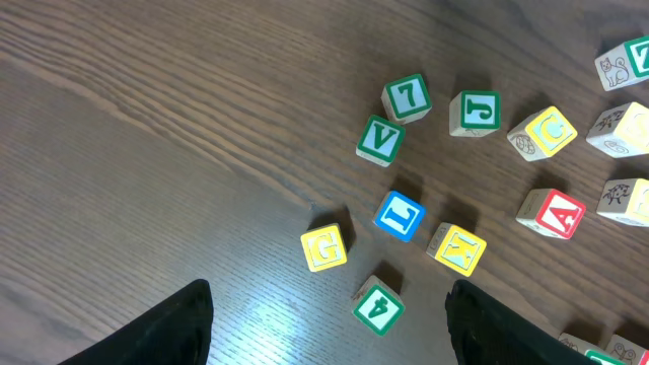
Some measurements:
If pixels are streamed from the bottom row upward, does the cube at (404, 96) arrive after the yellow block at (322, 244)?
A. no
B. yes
B
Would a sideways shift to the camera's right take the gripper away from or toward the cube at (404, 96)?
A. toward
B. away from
A
